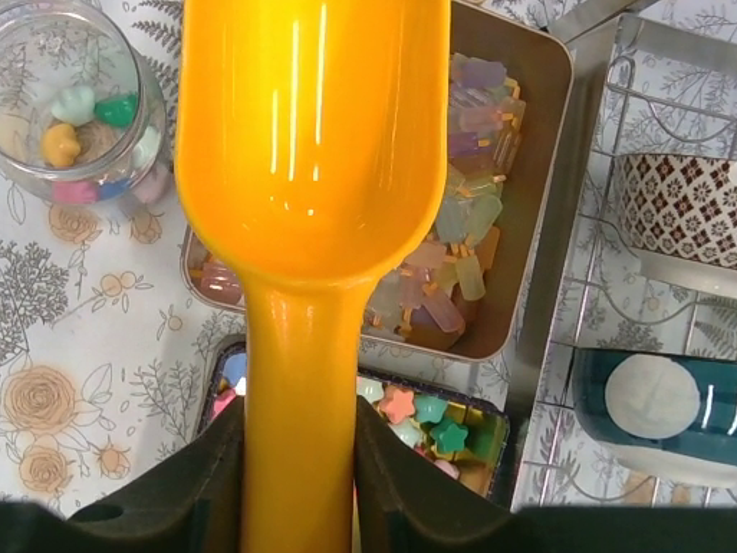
Operator: Give me the side offset to the scoop at <315, 85>, measured from the fingertips. Measure in centimetres. Positive means left.
Robot: -0.4
Operator: Along the gripper's pointing direction, would the scoop at <315, 85> lie beyond a 3.2 cm advance? Write 1 for yes and 0 for no.
Robot: 1
